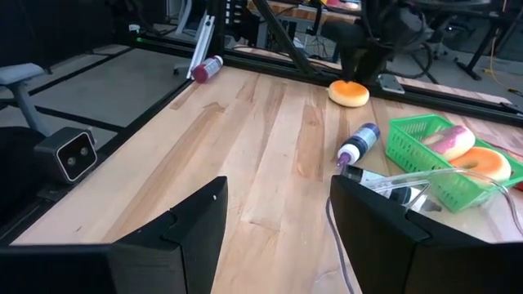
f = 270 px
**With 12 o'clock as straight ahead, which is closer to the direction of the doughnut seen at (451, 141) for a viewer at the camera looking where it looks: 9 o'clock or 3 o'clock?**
3 o'clock

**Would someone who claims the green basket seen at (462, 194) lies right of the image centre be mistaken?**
no

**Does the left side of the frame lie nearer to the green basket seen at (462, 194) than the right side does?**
no

